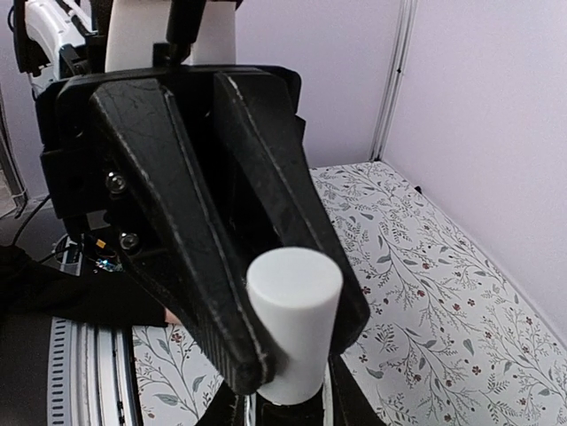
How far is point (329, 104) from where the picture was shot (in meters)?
0.767

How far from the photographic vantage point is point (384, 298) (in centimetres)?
47.5

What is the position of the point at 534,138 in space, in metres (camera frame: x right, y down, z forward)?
(0.490, -0.143, 0.438)

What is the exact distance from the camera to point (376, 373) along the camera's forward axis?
1.205 ft

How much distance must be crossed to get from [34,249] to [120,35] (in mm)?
613

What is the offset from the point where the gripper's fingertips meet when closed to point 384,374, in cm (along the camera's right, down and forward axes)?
(14.0, 17.6, 27.3)

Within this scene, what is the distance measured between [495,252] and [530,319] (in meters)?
0.178

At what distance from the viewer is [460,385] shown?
0.344 m

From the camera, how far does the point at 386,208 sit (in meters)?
0.682

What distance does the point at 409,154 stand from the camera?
796mm

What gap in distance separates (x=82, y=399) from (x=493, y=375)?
0.601 m

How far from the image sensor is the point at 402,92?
0.769 metres

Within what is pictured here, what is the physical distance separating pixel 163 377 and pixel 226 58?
0.387m

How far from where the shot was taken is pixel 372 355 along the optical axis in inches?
15.35

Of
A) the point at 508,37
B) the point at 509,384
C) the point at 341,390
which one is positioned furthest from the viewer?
the point at 508,37

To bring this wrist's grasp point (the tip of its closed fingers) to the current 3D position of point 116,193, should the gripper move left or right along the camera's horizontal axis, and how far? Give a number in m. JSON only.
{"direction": "left", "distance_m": 0.050}

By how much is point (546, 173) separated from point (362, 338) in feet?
1.536

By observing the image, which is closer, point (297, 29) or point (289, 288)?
point (289, 288)

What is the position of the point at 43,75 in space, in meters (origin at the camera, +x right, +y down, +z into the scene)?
(-0.322, -0.180, 0.286)

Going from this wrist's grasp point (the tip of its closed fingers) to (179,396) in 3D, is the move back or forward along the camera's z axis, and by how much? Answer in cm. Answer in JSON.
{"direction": "forward", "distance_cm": 22.6}

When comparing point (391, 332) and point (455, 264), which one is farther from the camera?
point (455, 264)

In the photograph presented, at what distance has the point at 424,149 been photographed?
0.736m

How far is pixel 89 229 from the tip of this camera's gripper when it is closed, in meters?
0.088

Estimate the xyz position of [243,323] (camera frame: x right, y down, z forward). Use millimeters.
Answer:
(-7, 18, 47)

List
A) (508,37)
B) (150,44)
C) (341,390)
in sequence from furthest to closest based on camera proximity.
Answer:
(508,37) > (150,44) > (341,390)

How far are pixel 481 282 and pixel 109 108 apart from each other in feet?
2.131

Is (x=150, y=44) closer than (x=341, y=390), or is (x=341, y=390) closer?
(x=341, y=390)
